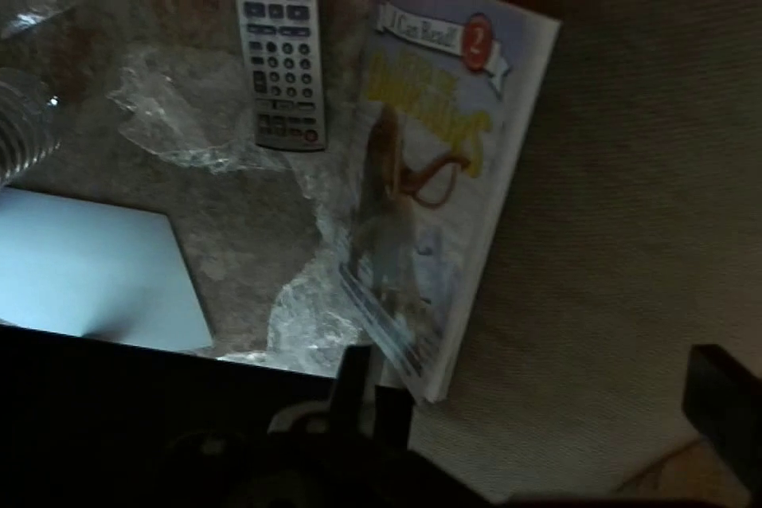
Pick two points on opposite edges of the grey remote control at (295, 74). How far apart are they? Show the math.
Physical span ≈ 4.8 cm
Endpoints: (252, 77), (322, 73)
Span in the image = √((322 − 252)² + (77 − 73)²) = 70 px
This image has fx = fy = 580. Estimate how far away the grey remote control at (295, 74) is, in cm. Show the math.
Distance = focal length × physical span ÷ span in the image = 580 × 4.8 ÷ 70 = 39.8 cm
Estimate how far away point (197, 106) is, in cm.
40.8
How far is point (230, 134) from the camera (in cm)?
41.8
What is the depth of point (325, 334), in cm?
51.6
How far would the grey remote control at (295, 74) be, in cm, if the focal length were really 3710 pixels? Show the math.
Distance = focal length × physical span ÷ span in the image = 3710 × 4.8 ÷ 70 = 254.4 cm
